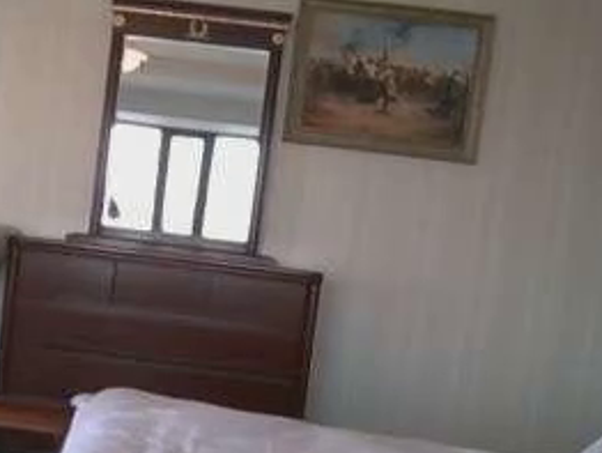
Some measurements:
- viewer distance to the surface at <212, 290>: 10.7 feet
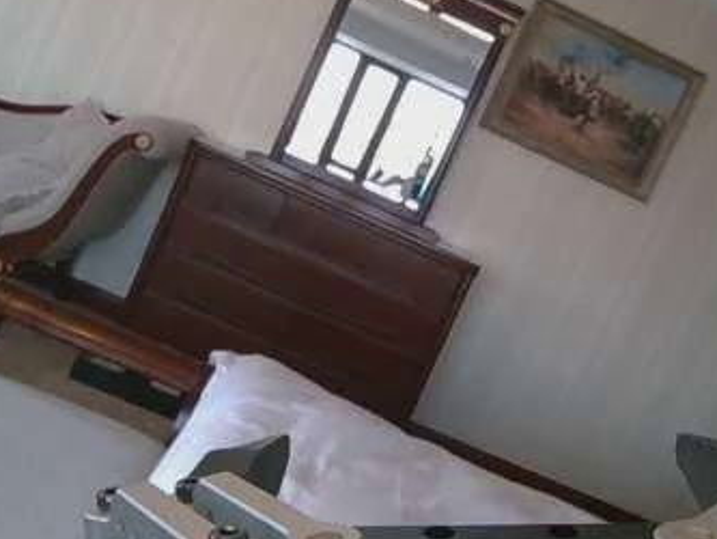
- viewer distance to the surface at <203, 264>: 10.4 feet
